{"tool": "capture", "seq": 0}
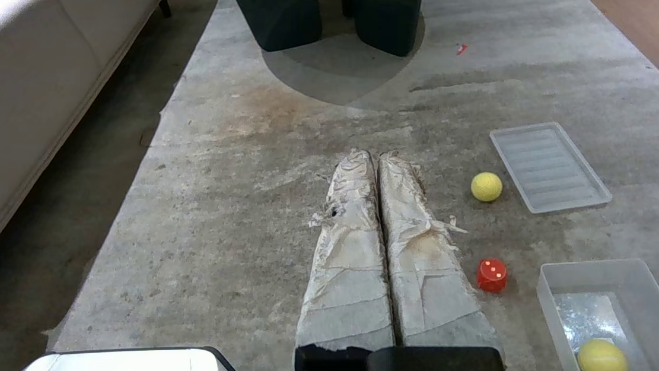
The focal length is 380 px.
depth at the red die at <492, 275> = 0.686 m
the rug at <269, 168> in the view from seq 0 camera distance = 1.024 m
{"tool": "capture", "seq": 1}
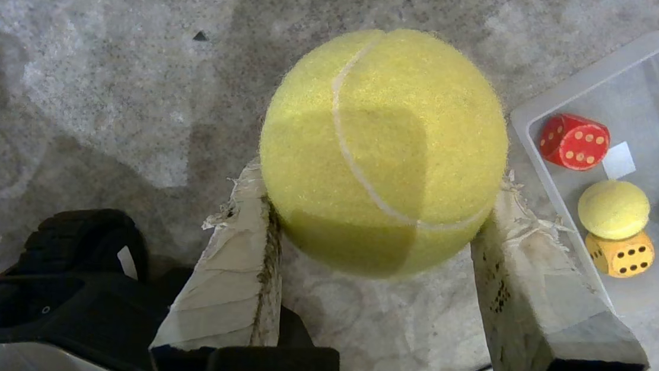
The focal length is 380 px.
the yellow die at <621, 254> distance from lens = 0.398 m
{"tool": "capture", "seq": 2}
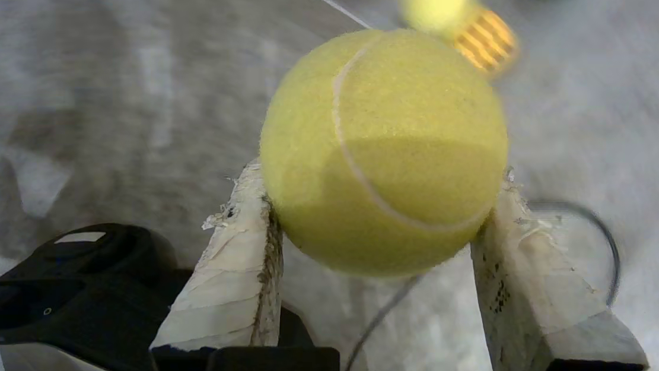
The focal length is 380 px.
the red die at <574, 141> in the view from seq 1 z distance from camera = 0.373 m
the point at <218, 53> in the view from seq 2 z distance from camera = 0.415 m
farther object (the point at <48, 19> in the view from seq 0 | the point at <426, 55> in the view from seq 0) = The point at <426, 55> in the view from seq 0
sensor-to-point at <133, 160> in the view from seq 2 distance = 0.463 m
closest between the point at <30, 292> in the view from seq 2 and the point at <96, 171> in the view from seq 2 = The point at <30, 292> in the view from seq 2
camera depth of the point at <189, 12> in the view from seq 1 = 0.402 m
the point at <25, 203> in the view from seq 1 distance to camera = 0.496 m
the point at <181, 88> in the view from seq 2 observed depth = 0.430 m
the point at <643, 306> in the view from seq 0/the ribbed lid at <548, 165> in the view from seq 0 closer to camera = The point at <643, 306> in the view from seq 0
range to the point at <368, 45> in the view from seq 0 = 1.356 m
